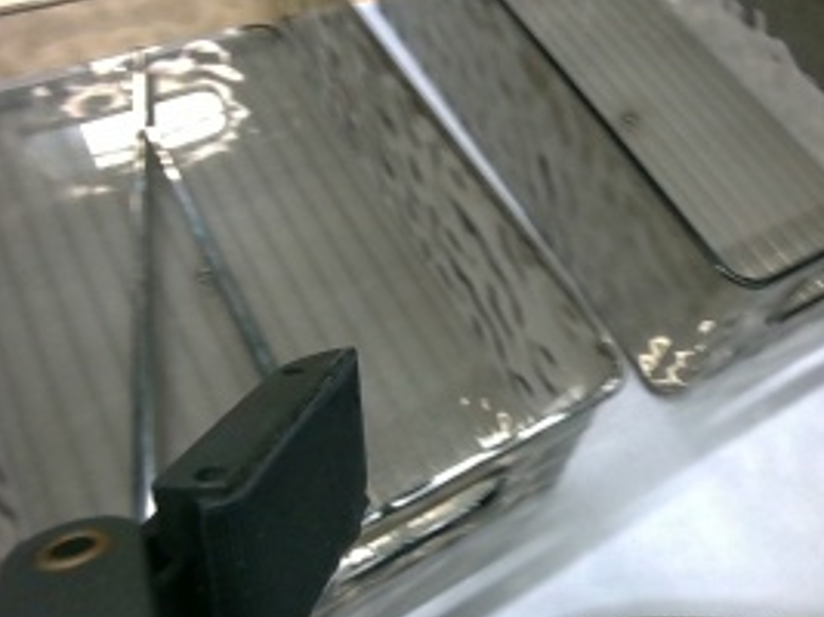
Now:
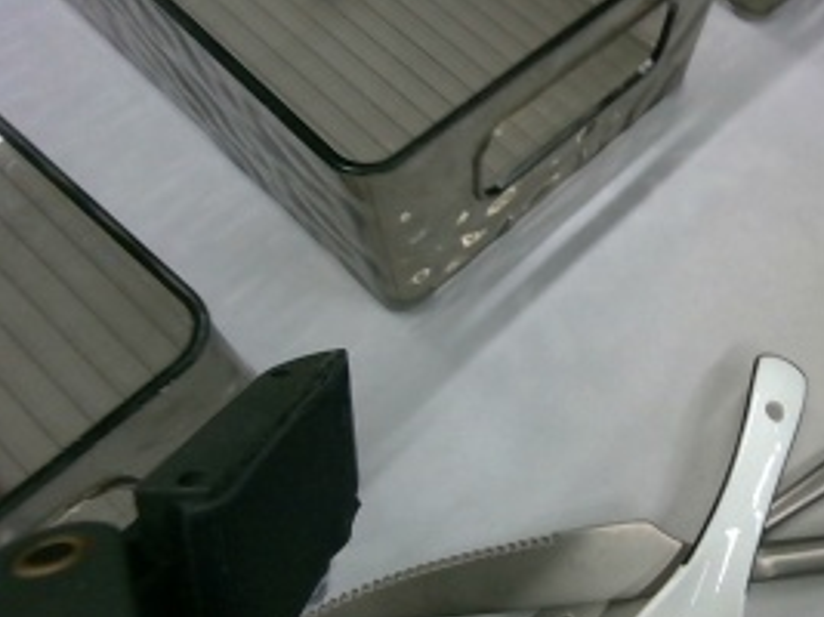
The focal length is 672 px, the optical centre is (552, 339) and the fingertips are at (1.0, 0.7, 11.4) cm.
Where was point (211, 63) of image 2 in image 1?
[615, 163]
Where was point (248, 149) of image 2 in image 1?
[580, 232]
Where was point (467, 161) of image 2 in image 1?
[783, 295]
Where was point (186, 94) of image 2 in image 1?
[535, 176]
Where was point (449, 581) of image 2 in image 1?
out of view
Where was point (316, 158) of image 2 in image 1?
[700, 264]
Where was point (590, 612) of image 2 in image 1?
out of view
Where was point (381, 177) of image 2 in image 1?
[748, 292]
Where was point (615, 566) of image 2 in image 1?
out of view
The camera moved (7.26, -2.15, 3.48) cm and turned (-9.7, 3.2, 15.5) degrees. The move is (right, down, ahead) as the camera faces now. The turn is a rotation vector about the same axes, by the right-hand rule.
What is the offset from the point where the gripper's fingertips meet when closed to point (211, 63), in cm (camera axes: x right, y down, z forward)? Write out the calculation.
In image 1: (615, 163)
Lens distortion: small
With the camera's turn undone = (615, 163) rotated by (9.7, -3.2, -15.5) degrees = (512, 30)
Parallax in x = 512 − 211 = 301 px
Pixels from centre = 512 − 552 = -40 px
Depth = (focal length × move right − pixels from centre × move ahead) ÷ parallax = (672 × 7.26 − (-40) × 3.48) ÷ 301 = (4878.72 − (-139.2)) ÷ 301 = 5017.92 ÷ 301 = 16.7 cm
Right of the camera ≈ -8.6 cm
Down from the camera ≈ -7.0 cm
From the fingertips = (right, down, depth) − fingertips = (-8.6, -7.0, 16.7) − (1.0, 0.7, 11.4) = (-9.6, -7.7, 5.3) cm
Between the fingers? no
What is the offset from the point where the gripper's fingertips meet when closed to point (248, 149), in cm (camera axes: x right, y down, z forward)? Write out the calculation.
In image 1: (580, 232)
Lens distortion: small
With the camera's turn undone = (580, 232) rotated by (9.7, -3.2, -15.5) degrees = (497, 114)
Parallax in x = 497 − 248 = 249 px
Pixels from centre = 497 − 552 = -55 px
Depth = (focal length × move right − pixels from centre × move ahead) ÷ parallax = (672 × 7.26 − (-55) × 3.48) ÷ 249 = (4878.72 − (-191.4)) ÷ 249 = 5070.12 ÷ 249 = 20.4 cm
Right of the camera = (x − centre x) × depth ÷ focal length = (248 − 552) × 20.4 ÷ 672 = -9.2 cm
Down from the camera = (y − centre y) × depth ÷ focal length = (149 − 339) × 20.4 ÷ 672 = -5.8 cm
From the fingertips = (right, down, depth) − fingertips = (-9.2, -5.8, 20.4) − (1.0, 0.7, 11.4) = (-10.2, -6.5, 9.0) cm
Between the fingers? no
